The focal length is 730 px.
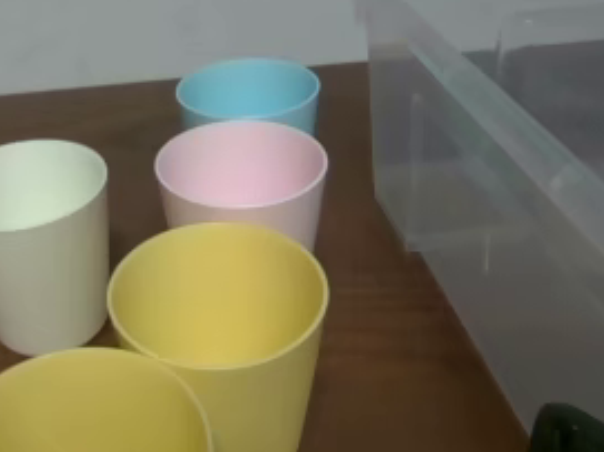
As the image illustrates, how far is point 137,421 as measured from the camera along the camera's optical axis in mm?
233

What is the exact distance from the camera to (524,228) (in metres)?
0.275

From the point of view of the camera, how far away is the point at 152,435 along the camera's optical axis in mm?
233

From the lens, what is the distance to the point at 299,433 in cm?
28.2

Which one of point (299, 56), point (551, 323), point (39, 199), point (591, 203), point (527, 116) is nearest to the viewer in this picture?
point (591, 203)

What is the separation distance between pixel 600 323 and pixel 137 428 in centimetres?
14.6

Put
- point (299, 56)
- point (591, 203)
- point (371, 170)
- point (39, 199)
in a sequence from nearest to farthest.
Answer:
1. point (591, 203)
2. point (39, 199)
3. point (371, 170)
4. point (299, 56)

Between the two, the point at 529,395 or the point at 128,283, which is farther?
the point at 529,395

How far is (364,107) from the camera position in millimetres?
553

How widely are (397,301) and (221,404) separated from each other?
0.160 metres

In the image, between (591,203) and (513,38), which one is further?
(513,38)

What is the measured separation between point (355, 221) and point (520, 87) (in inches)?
5.00

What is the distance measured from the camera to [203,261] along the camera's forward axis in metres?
0.287

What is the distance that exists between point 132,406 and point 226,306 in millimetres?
75

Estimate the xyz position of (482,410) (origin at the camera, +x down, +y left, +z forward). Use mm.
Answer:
(76, -72, 321)

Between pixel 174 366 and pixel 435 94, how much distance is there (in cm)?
17.5

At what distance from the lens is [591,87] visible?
1.517 ft

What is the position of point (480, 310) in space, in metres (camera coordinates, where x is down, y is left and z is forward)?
(0.037, -0.076, 0.343)

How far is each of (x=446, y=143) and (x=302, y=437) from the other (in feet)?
0.466

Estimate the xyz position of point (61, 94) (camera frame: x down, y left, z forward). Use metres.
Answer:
(-0.110, 0.201, 0.577)

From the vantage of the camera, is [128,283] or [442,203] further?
[442,203]

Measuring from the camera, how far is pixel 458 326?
1.185 ft

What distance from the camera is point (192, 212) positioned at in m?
0.297
